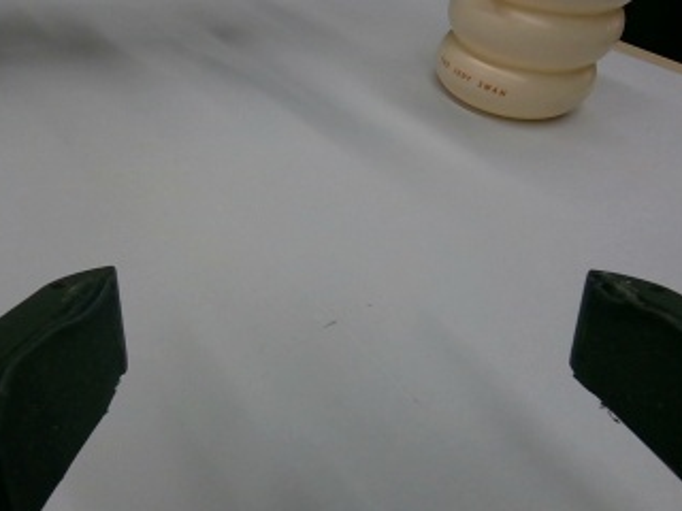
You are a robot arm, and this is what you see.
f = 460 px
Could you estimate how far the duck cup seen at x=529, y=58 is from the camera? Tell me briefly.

Roughly 27 cm from the viewpoint.

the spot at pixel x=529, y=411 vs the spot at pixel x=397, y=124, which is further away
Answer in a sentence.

The farther one is the spot at pixel x=397, y=124.

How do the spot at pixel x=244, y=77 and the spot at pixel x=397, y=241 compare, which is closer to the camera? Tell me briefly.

The spot at pixel x=397, y=241, I think.

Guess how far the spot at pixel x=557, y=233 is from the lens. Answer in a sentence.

I'd estimate 23 cm.

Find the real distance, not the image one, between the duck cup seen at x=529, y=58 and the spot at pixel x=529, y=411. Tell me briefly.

Close to 20 cm.

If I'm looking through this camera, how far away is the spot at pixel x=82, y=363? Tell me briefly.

7 cm, roughly.

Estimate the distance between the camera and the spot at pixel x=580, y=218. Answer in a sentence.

It's roughly 24 cm from the lens.

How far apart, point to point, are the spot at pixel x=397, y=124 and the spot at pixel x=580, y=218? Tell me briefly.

Around 12 cm, point to point.

